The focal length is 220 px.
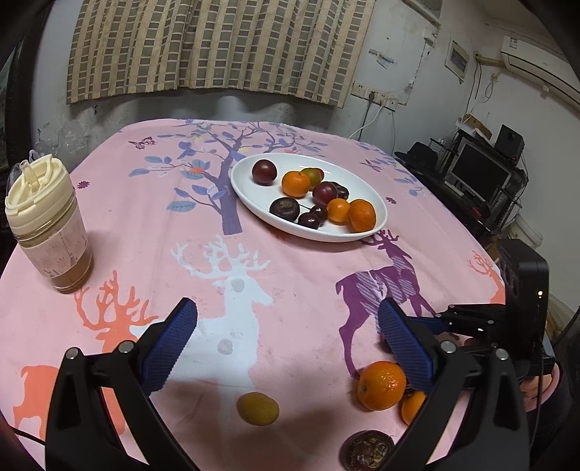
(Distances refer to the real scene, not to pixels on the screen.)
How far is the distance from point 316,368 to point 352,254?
0.158 meters

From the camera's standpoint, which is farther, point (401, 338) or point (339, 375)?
point (339, 375)

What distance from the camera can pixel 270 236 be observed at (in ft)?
0.892

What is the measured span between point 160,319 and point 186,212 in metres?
0.155

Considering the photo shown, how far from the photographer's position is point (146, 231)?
0.757 feet

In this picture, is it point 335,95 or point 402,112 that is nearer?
point 335,95

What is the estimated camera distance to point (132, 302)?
0.539ft

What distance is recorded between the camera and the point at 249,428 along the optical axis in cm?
11.6

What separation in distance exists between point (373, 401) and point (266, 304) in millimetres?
130

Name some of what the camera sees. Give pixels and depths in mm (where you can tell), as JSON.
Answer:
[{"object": "white oval plate", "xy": [363, 188], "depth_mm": 400}, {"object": "lidded cup", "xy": [47, 225]}, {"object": "monitor", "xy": [479, 174]}, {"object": "dark wrinkled fruit", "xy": [368, 451]}, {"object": "small yellow fruit", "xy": [258, 408], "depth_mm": 116}]

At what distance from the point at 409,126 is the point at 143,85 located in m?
1.515

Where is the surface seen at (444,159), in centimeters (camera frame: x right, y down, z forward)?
(111.5, -56.3, 122.0)

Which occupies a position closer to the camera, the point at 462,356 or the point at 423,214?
the point at 462,356

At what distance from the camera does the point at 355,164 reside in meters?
0.562

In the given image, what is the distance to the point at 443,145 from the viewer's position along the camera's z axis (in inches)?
44.51

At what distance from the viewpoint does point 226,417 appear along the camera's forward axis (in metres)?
0.119

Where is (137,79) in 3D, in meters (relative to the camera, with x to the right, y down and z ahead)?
(-0.607, -0.645, 0.572)

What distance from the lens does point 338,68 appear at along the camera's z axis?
31.57 inches
